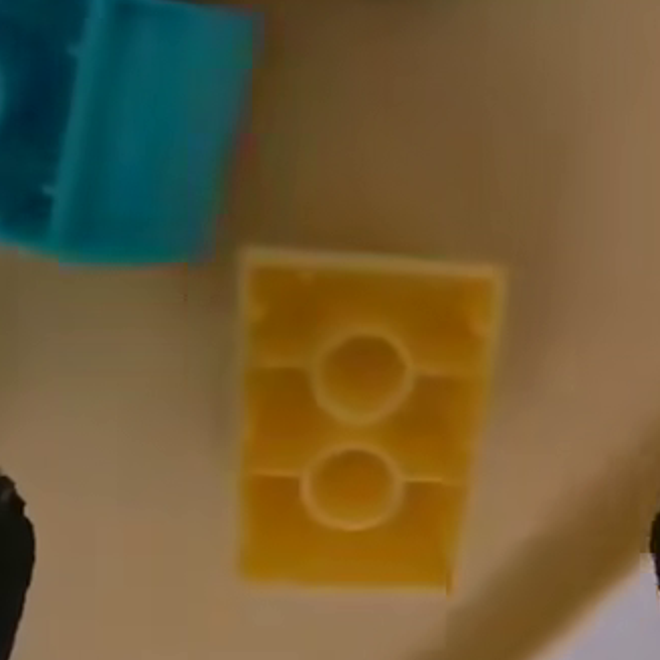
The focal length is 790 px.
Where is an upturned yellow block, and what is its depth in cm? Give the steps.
Pixel: (362, 422)
Edges: (355, 586), (374, 258)
Apparent size = sqrt((374 - 355)**2 + (586 - 258)**2) = 329 px
True size ~ 4.5 cm
Distance from the camera = focal length * true size / apparent size = 790 * 4.5 / 329 = 10.8 cm
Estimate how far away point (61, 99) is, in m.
0.093
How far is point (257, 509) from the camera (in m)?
0.105
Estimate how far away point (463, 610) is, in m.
0.134
